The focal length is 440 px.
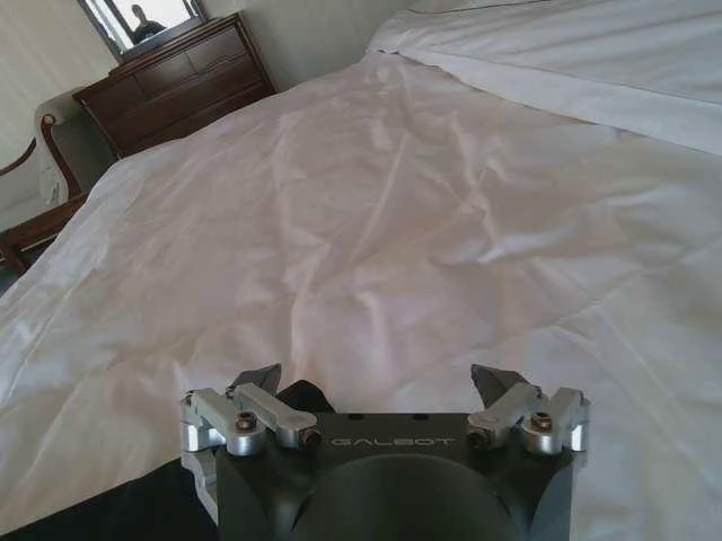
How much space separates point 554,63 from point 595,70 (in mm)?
75

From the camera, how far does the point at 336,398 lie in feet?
1.228

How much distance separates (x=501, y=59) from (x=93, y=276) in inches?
30.83

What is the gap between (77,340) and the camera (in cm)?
61.5

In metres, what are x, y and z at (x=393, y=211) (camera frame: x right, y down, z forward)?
(0.049, -0.082, 0.580)

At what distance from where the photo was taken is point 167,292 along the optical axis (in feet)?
2.097

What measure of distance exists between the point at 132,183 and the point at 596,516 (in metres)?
1.266

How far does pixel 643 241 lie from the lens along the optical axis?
36.0cm

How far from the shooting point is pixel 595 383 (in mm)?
293

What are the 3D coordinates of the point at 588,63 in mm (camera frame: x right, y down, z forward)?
(288, -261, 543)

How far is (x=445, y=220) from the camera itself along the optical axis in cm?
51.1

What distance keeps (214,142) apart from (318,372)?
100.0 centimetres

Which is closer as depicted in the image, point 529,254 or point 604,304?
point 604,304

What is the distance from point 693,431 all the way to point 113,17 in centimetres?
362.2

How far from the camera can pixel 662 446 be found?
252 millimetres

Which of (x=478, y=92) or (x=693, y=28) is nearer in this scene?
(x=693, y=28)

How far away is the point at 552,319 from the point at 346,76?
47.10 inches

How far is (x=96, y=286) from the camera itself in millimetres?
736

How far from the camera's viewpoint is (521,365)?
1.059 feet

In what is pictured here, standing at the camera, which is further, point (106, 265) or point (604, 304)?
point (106, 265)

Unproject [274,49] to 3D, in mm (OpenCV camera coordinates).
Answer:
(-580, -1611, 3140)

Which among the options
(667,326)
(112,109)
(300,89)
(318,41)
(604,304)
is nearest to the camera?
(667,326)

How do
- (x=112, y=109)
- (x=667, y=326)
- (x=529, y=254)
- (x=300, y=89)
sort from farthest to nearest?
(x=112, y=109)
(x=300, y=89)
(x=529, y=254)
(x=667, y=326)
